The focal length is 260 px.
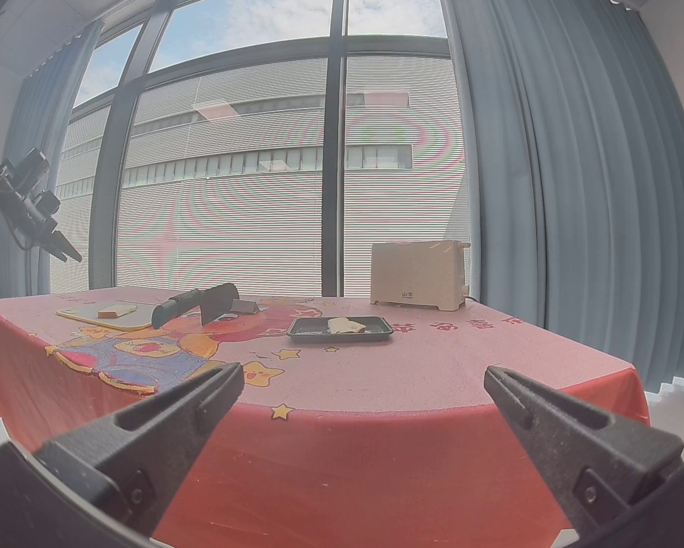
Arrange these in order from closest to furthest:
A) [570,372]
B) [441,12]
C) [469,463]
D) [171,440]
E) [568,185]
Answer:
[171,440] < [469,463] < [570,372] < [568,185] < [441,12]

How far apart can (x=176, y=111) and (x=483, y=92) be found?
1.624 metres

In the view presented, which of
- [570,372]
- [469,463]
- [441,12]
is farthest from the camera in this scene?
[441,12]

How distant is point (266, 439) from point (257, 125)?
1.327 metres

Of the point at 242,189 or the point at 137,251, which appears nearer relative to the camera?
the point at 242,189

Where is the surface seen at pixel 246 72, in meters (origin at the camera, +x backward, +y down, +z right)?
(-1.121, -1.077, -0.551)

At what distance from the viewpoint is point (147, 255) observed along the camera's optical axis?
1.296 m

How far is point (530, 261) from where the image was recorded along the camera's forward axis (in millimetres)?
779

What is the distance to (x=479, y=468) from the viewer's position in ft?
0.578

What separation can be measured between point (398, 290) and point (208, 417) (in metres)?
0.569

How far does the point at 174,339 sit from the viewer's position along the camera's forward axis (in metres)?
0.353

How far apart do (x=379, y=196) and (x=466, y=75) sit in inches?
25.88

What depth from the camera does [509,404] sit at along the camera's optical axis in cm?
7.9

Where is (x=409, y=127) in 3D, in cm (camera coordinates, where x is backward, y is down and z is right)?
(-102.1, -65.5, 29.8)

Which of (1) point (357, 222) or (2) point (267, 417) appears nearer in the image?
(2) point (267, 417)

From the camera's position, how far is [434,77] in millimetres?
981

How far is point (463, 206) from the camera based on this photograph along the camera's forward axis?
1.016 metres

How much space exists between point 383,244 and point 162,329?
0.503 metres

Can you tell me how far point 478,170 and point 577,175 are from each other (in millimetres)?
493

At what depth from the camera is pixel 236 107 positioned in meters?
1.144

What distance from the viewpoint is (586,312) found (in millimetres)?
834

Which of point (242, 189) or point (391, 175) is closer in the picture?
point (391, 175)

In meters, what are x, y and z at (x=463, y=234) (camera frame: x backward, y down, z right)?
(-1.029, -0.162, 0.520)
